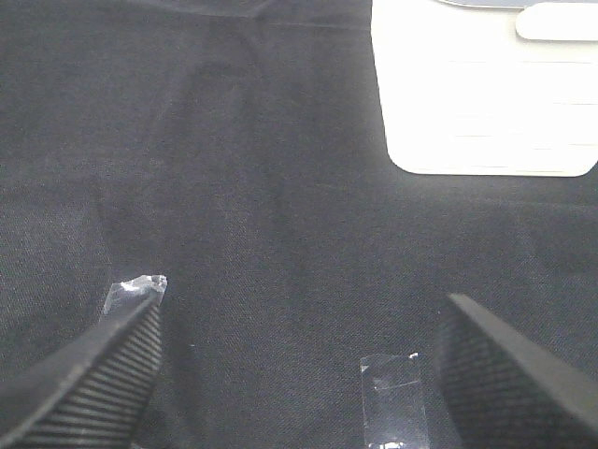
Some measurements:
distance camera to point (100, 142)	50.6 cm
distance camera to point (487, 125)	44.6 cm
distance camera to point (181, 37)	63.4 cm
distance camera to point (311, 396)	34.9 cm
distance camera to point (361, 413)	34.2 cm
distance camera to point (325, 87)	57.7 cm
